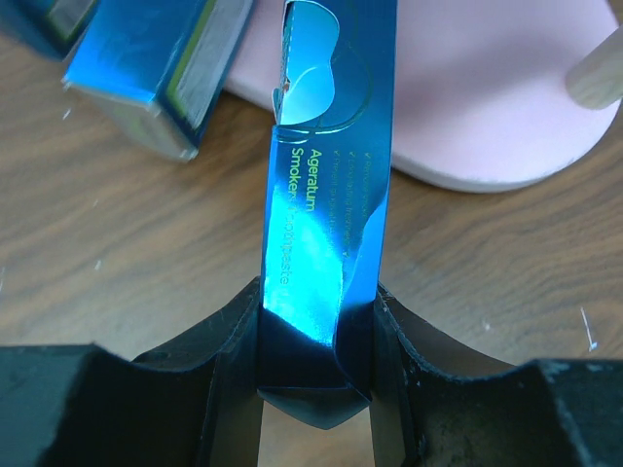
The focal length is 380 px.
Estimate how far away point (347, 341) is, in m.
0.11
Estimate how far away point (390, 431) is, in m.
0.08
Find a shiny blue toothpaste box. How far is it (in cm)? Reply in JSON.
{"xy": [152, 60], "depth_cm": 15.4}
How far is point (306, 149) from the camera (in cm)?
12.0
